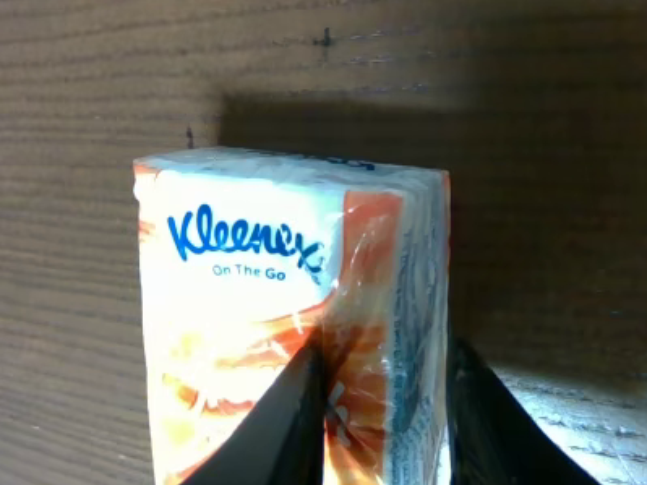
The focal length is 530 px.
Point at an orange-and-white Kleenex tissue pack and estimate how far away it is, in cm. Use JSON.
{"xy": [295, 240], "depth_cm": 8.3}
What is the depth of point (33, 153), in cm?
13.3
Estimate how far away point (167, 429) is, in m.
0.10
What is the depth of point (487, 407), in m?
0.07
